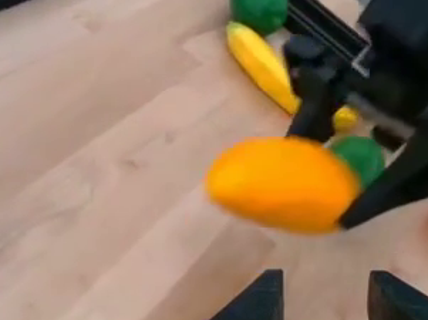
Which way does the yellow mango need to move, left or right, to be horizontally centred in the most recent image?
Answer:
Left
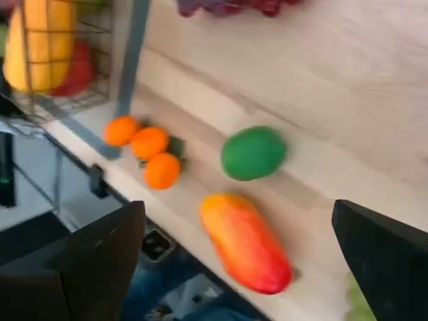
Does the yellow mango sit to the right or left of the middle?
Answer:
Left
